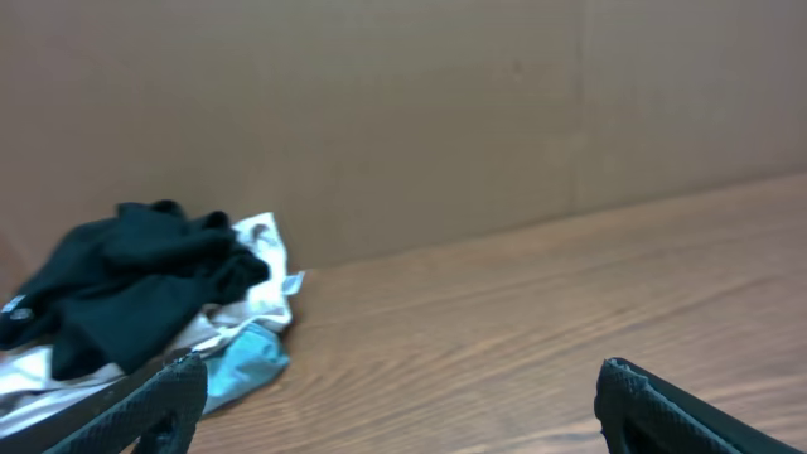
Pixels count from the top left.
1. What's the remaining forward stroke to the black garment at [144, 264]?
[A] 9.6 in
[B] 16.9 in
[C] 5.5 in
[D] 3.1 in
A
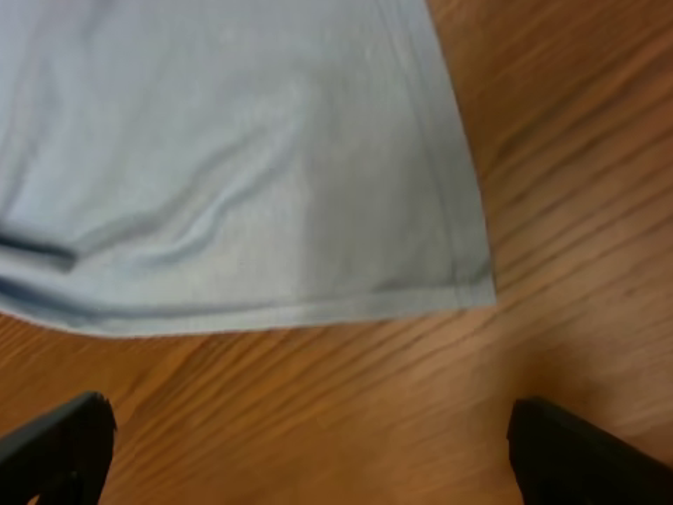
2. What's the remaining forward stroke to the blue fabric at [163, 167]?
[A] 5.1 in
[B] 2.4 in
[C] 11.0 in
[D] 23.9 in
A
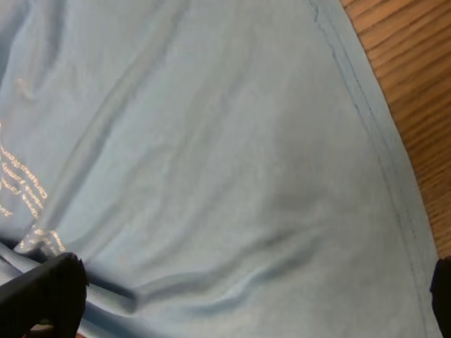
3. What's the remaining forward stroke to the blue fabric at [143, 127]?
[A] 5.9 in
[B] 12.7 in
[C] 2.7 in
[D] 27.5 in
A
